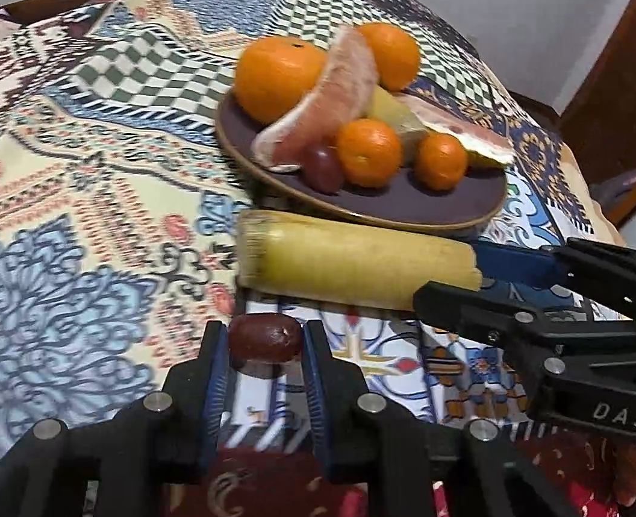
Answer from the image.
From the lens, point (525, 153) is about 12.4 inches away.
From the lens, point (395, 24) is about 17.1 inches away.
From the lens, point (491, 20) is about 52.9 inches away.
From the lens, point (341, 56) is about 7.1 inches away.
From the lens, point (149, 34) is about 9.1 inches away.
